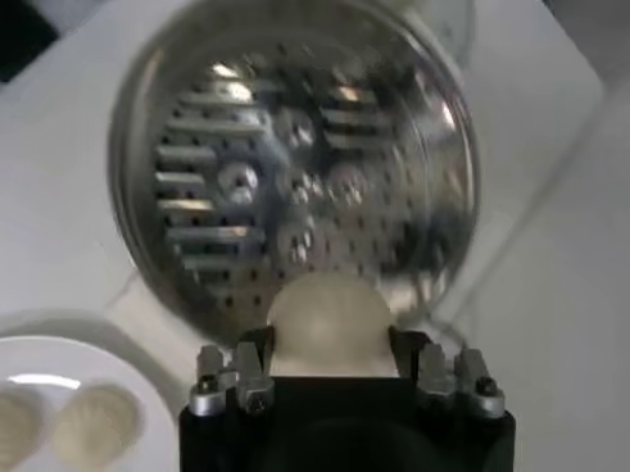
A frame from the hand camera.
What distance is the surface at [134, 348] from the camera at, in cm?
47.0 centimetres

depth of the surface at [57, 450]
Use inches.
17.5 inches

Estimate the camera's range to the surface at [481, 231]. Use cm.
60.5 centimetres

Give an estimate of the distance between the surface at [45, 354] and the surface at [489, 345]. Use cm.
55.1 centimetres

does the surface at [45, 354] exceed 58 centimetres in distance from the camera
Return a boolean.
false

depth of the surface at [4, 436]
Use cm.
43.0 centimetres

